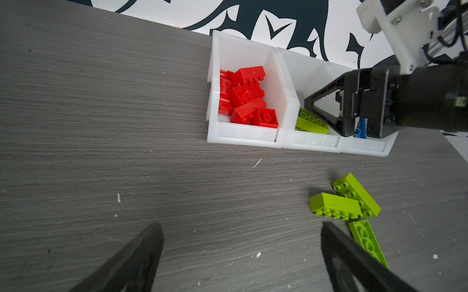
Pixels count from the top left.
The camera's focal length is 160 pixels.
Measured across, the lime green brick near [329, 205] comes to 3 centimetres.
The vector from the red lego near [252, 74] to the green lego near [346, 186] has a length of 24 centimetres.
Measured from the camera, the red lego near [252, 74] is 30 centimetres away.
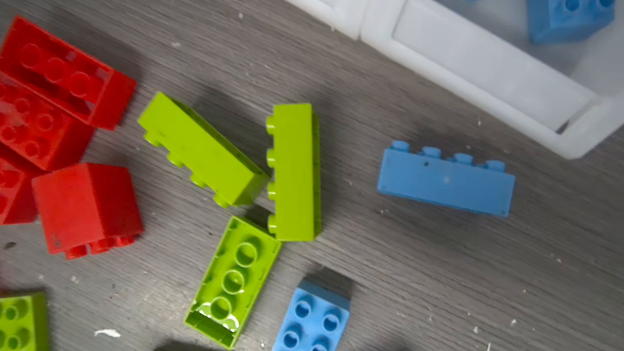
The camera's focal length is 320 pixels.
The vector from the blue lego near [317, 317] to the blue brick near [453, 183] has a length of 10 centimetres.
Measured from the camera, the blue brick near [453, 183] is 16 centimetres away.
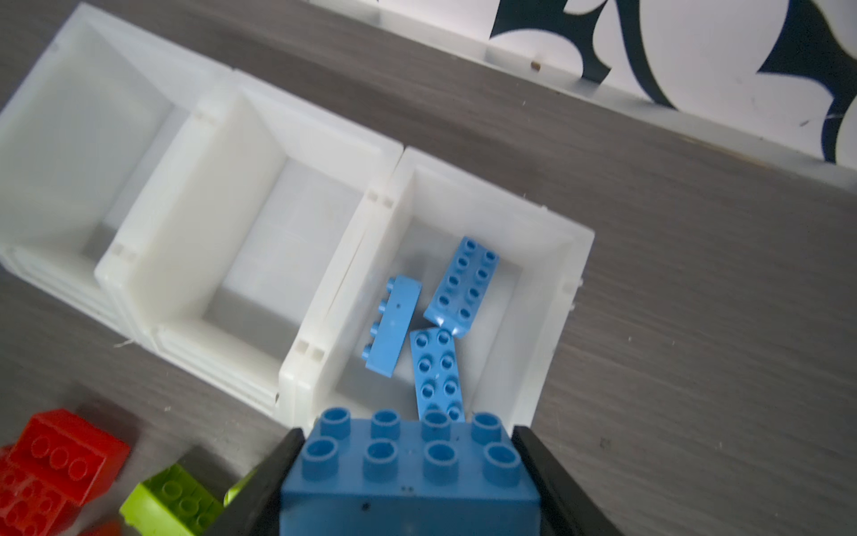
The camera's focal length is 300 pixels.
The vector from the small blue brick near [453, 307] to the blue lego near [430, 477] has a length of 13 centimetres.
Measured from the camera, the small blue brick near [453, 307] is 20 centimetres away.
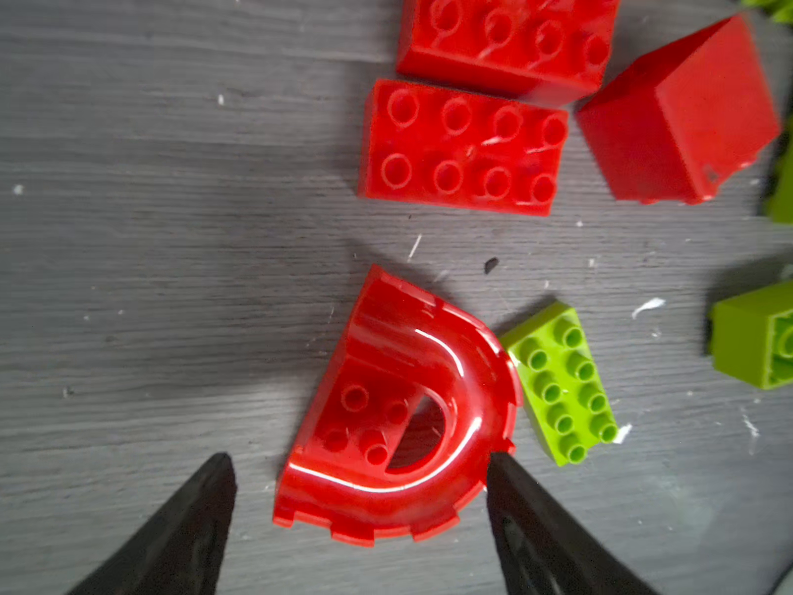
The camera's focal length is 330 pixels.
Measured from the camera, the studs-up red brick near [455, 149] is 10 centimetres away.
